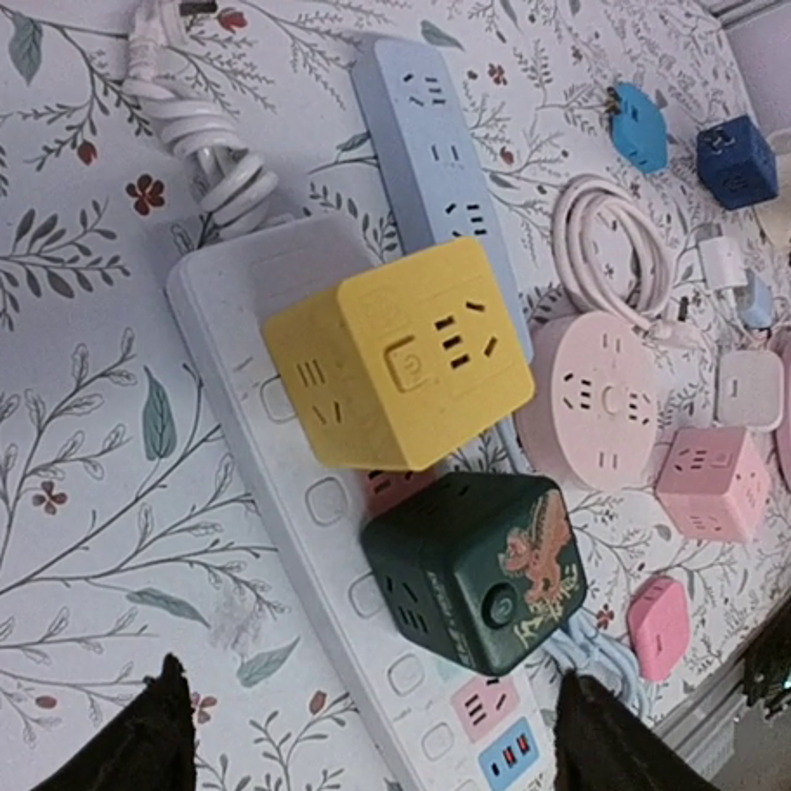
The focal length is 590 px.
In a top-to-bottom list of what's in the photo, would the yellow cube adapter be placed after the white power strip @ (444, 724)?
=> No.
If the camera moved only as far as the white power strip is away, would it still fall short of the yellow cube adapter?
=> No.
